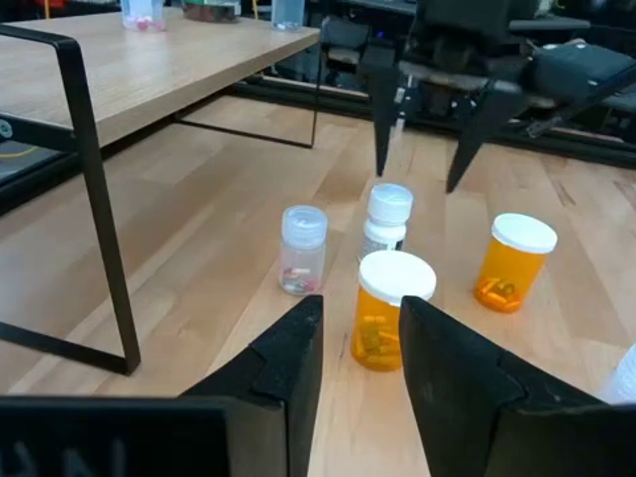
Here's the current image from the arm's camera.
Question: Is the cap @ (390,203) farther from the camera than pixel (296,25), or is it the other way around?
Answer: Pixel (296,25).

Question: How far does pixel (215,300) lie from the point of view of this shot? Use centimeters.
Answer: 31.0 cm.

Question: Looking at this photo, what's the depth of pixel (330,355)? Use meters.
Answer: 0.278 m.

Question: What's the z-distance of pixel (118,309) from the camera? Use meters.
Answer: 0.223 m.

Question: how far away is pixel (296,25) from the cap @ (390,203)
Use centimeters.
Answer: 30.4 cm.

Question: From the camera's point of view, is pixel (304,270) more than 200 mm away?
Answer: Yes.

